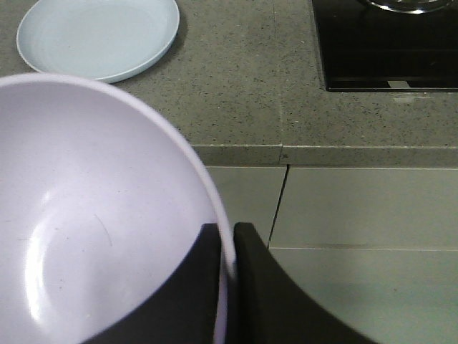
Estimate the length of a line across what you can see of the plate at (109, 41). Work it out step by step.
Real span ~ 22.1 cm
Endpoints: (16, 41), (172, 41)
Apparent span = 172 - 16 = 156 px
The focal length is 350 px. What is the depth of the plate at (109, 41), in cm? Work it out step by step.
Depth = focal length * real span / apparent span = 350 * 22.1 / 156 = 49.6 cm
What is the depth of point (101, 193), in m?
0.158
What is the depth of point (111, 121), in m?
0.141
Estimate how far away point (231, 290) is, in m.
0.106
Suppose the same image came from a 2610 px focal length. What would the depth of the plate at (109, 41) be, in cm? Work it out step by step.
Depth = focal length * real span / apparent span = 2610 * 22.1 / 156 = 369.8 cm
